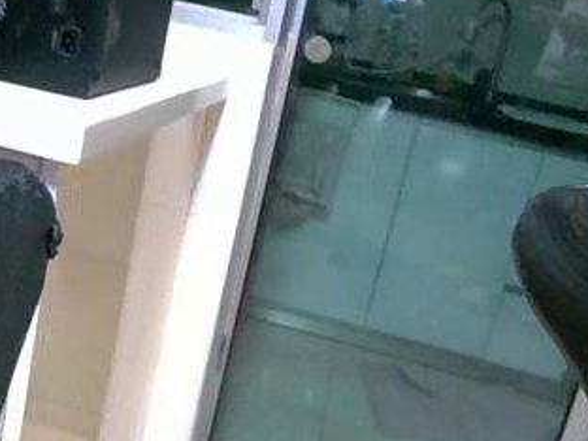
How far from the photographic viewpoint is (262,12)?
0.998 m

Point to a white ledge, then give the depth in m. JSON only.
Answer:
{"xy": [85, 110], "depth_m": 0.652}

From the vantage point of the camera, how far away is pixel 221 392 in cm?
131.9

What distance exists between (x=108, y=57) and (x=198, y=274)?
17.97 inches

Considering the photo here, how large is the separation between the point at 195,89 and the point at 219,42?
146mm

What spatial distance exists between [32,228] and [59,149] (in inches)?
21.50

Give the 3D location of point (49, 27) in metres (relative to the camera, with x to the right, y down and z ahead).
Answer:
(-0.225, -0.178, 0.668)

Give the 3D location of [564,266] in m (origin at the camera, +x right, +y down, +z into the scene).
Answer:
(0.031, 0.005, 0.090)

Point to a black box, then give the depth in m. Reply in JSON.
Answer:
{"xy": [53, 12], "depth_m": 0.664}

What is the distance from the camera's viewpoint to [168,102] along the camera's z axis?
2.653 ft

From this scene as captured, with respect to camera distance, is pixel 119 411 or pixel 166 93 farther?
pixel 119 411

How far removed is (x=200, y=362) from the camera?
111.9 cm

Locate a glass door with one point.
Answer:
[460,136]

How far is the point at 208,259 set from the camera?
108.2cm

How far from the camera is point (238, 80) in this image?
3.350ft

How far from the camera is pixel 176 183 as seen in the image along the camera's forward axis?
0.968 metres

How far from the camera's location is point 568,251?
3.53 inches

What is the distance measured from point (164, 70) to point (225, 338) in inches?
18.08
